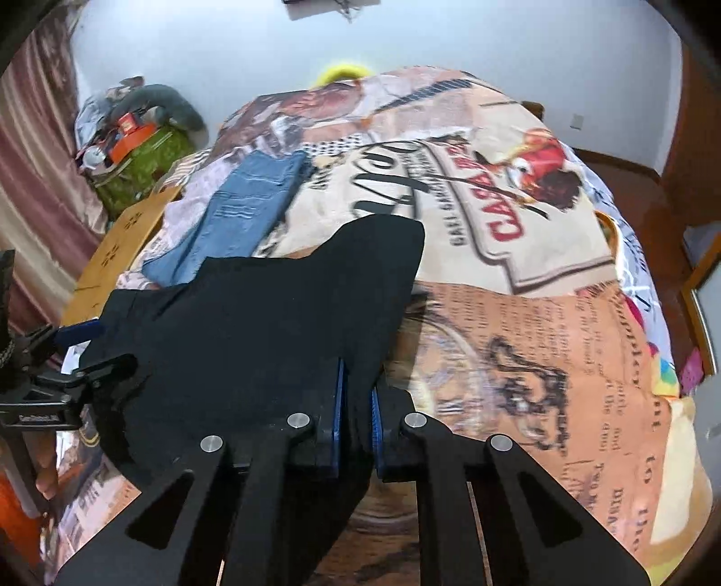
depth from camera for the spot at (454, 364)
[centimetres] Just the number. 15.3
Locate a bed with one point. (563, 338)
From the camera, how far is the spot at (221, 361), in centimetres? Just the number. 14.9
